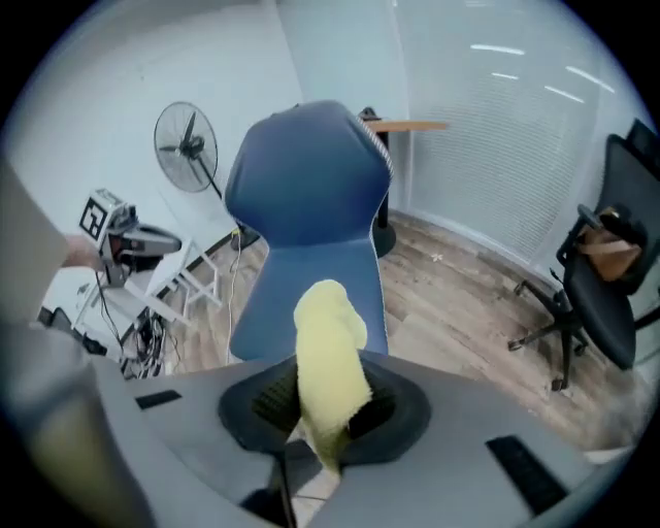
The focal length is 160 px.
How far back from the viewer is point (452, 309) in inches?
25.35

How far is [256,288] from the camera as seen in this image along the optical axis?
44.3 centimetres

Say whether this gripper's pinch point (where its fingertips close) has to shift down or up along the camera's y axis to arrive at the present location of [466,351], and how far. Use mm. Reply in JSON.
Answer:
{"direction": "down", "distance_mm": 312}

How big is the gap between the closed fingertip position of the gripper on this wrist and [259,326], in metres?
0.313

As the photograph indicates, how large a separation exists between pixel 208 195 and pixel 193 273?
0.851m

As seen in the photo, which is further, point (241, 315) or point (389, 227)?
point (389, 227)

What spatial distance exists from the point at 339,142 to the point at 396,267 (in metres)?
0.761

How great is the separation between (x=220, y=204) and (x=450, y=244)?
209.3cm

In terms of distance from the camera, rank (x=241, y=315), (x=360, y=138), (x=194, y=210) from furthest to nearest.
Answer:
(x=194, y=210) → (x=241, y=315) → (x=360, y=138)

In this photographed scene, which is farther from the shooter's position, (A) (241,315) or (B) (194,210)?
(B) (194,210)

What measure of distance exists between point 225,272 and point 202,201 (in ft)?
2.602

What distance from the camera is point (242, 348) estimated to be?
0.318m

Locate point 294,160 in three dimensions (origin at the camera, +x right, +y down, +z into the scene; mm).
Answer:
(-90, -268, 337)

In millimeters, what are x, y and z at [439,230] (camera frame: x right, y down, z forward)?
(820, -283, 1011)

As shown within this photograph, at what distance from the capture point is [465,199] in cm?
77.5

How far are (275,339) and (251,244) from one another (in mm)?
1343

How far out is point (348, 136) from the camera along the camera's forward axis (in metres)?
0.288

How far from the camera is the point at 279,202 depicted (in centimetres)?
40.6

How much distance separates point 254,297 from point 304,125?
1.553ft

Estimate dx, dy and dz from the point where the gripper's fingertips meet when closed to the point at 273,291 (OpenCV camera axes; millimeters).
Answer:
(-152, 12, 314)

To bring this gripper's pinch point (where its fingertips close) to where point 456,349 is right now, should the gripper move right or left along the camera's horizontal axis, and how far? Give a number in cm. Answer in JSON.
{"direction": "right", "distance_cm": 56.0}

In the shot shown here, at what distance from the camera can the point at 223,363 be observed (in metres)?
0.703

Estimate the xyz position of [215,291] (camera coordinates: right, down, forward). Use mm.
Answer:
(-849, 171, 987)

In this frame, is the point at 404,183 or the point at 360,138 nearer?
the point at 360,138

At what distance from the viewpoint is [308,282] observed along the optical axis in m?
0.413

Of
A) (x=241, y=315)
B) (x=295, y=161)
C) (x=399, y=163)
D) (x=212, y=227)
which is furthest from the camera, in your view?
(x=212, y=227)

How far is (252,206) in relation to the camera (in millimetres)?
412
